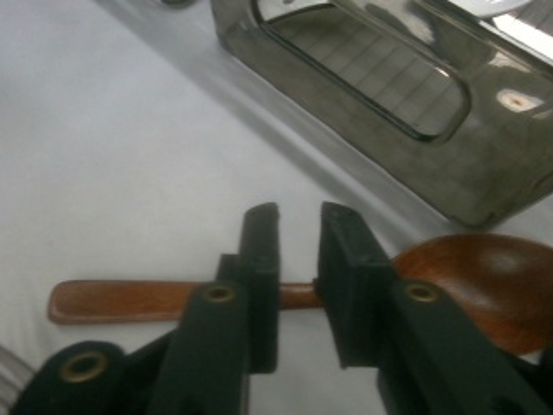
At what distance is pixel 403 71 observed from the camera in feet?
0.567

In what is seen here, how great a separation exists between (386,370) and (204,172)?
0.110m

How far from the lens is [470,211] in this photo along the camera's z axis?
0.134 metres

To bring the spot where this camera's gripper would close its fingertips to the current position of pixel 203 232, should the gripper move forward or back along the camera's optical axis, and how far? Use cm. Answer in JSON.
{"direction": "forward", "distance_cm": 3.5}

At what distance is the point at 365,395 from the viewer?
0.413 feet

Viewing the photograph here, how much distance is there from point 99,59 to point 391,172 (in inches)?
5.85

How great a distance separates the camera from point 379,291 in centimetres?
7.2

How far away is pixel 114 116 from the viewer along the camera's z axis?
169 mm

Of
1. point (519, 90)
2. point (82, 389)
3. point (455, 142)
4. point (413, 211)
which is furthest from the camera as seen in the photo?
point (413, 211)

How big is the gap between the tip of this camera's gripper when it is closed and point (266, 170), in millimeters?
51

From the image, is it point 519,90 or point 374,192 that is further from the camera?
point 374,192

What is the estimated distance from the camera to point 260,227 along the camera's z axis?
0.280ft

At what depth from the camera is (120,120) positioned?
0.552 ft

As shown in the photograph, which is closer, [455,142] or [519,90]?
[519,90]

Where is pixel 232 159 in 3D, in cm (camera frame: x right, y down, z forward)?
(-1.9, -2.0, 16.0)

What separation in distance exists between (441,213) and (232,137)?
9.1 centimetres

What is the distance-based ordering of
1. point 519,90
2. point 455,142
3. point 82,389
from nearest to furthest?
point 82,389
point 519,90
point 455,142

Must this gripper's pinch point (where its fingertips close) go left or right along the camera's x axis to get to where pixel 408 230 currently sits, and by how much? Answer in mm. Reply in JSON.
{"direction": "right", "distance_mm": 46}

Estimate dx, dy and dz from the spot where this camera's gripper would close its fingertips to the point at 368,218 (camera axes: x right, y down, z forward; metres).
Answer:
(0.031, -0.002, 0.037)

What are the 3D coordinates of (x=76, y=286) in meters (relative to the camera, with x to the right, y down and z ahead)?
(-0.072, 0.028, 0.132)

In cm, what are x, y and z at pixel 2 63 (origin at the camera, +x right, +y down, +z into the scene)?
(-13.7, -7.2, 18.2)

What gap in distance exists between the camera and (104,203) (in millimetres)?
153

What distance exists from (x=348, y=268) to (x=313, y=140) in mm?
98

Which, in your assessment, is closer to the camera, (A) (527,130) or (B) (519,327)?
(A) (527,130)

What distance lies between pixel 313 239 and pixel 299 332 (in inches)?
1.38

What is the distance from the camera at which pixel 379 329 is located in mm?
74

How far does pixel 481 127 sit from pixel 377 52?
0.090m
